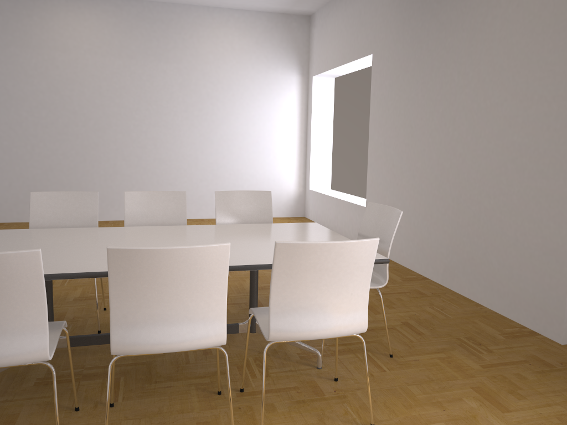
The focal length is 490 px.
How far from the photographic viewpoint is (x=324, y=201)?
310 inches

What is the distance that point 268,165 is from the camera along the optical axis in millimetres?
8581

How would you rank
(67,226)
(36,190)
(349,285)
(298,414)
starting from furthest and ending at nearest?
1. (36,190)
2. (67,226)
3. (298,414)
4. (349,285)

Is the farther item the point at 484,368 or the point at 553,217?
the point at 553,217

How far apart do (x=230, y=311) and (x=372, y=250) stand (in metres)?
1.98

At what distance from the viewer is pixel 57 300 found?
13.2 feet

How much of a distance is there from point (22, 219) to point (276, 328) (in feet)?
22.4

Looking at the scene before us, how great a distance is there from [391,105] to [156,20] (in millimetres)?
4282

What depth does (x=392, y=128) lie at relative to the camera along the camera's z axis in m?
5.65

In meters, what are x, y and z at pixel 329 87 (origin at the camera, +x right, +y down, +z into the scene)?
(0.79, -1.98, 8.46)

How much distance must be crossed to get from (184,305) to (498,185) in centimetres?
294

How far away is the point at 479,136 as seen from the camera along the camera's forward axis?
4171 mm

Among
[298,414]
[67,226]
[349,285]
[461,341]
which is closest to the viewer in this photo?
[349,285]

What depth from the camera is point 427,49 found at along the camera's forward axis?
494 cm

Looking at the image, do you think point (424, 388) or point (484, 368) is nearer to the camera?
point (424, 388)

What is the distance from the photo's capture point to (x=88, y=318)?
3.65 meters

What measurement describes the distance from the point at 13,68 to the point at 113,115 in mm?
1541

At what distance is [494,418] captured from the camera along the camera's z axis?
244 centimetres

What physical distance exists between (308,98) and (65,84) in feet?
12.9

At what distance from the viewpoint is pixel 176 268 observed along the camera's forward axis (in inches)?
76.1

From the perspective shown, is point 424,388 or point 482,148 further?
point 482,148

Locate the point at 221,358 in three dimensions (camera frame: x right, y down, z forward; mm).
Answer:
(-384, 967, 3027)

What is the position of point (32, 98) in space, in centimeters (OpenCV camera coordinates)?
(-382, -158, 748)
